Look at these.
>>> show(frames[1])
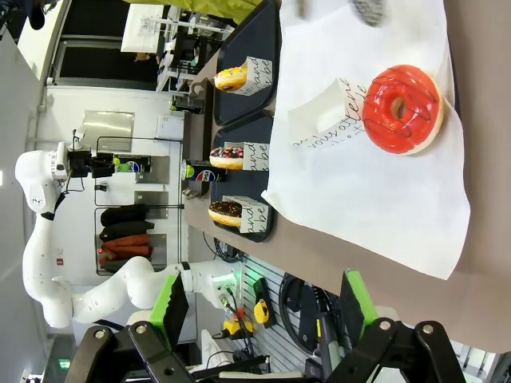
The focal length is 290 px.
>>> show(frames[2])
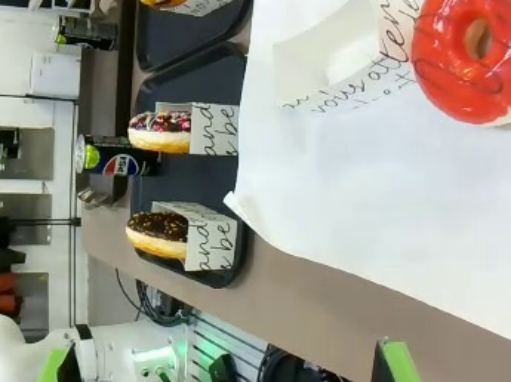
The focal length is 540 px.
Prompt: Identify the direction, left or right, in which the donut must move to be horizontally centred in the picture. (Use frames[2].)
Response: left

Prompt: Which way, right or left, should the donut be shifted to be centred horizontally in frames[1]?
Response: left

